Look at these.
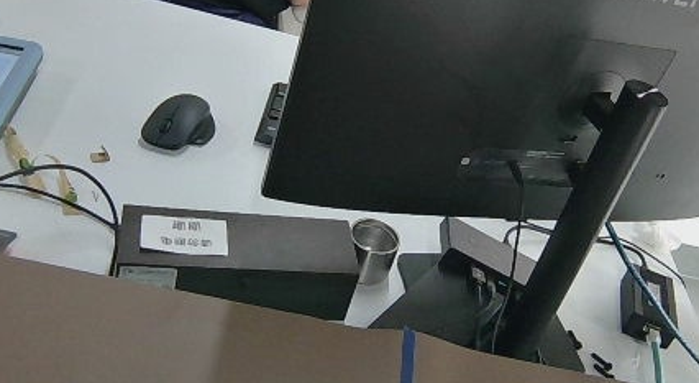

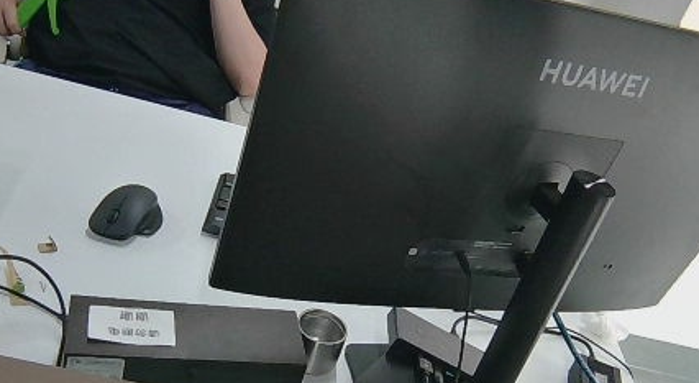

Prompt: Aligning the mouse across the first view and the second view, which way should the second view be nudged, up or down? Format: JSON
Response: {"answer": "up"}

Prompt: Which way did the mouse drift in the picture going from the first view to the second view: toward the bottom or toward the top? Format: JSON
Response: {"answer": "toward the bottom"}

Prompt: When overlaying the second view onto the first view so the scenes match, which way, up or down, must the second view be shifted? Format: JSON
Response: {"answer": "up"}

